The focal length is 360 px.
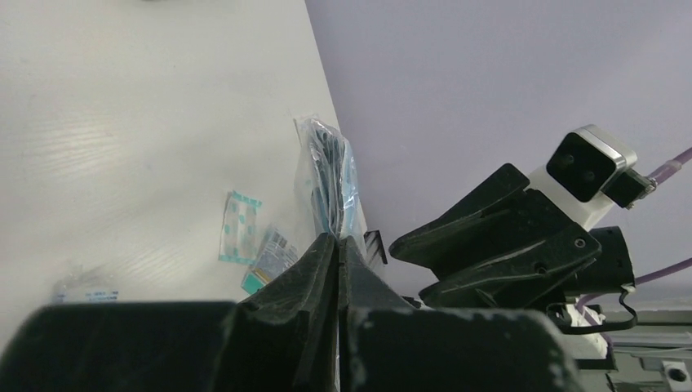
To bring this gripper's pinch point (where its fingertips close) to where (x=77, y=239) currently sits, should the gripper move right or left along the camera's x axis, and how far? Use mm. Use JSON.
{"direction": "left", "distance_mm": 215}

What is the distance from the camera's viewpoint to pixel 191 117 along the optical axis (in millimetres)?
406

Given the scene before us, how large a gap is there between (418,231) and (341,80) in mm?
619

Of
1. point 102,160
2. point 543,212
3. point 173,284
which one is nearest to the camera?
point 543,212

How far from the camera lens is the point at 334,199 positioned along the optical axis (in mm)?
149

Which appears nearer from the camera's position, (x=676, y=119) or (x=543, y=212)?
(x=543, y=212)

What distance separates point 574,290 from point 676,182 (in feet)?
1.82

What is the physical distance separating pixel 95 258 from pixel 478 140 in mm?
659

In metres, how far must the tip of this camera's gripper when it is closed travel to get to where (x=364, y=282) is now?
0.06

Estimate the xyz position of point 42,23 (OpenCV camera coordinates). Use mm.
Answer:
(-248, -142, 283)

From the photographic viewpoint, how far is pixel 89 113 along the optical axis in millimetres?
304

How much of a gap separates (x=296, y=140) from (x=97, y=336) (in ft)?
1.94

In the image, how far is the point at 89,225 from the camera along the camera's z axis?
29.1 centimetres

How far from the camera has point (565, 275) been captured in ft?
0.73

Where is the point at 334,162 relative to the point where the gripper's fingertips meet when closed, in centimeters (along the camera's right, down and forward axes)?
(-0.2, -3.3, 0.4)

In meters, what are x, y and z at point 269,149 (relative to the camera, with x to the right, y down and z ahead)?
(-0.122, -0.077, 0.533)

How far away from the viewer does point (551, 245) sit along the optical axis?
225 mm

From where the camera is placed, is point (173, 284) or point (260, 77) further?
point (260, 77)

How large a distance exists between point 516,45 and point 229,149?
0.54 m

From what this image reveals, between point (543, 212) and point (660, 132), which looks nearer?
point (543, 212)

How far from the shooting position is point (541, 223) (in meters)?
0.24

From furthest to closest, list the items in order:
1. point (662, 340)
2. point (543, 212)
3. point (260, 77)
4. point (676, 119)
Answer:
point (662, 340) > point (676, 119) > point (260, 77) > point (543, 212)

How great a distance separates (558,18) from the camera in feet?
1.99

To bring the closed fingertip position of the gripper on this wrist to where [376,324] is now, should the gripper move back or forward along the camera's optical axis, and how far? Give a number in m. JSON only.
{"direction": "back", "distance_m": 0.117}

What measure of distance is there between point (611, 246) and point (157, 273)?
405 mm

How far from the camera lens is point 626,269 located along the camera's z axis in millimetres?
277

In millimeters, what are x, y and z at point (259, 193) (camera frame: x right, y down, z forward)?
(-128, -10, 499)
